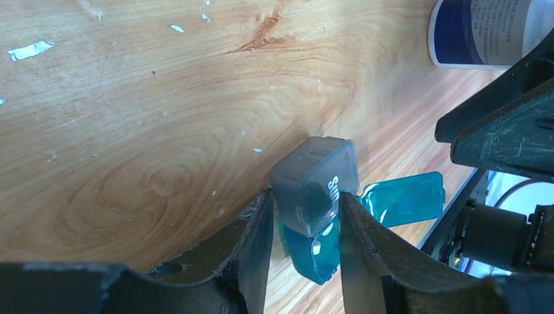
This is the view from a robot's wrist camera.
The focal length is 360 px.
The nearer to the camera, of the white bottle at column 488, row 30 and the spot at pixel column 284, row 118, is the spot at pixel column 284, row 118.
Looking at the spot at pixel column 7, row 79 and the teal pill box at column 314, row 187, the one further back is the teal pill box at column 314, row 187.
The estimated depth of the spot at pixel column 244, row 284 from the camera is 8 cm.
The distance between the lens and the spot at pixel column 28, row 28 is 9 cm.
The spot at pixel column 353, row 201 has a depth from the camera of 13 cm.
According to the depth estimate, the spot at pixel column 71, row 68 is 9 cm from the camera.
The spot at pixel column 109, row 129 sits 10 cm from the camera.
